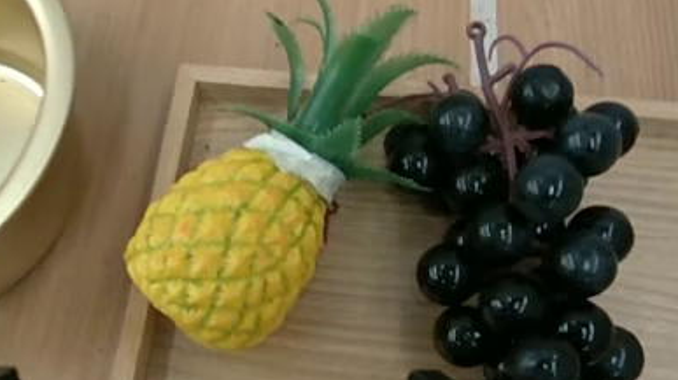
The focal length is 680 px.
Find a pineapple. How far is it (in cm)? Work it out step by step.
Location: (223, 253)
Opposite edges: (193, 338), (398, 8)
Apparent size = sqrt((398 - 193)^2 + (338 - 8)^2) = 388 px
Actual size ≈ 12.1 cm
Depth = focal length * actual size / apparent size = 680 * 12.1 / 388 = 21.2 cm
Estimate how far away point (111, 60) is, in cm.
31.5
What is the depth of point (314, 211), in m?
0.225
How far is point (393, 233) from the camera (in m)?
0.266
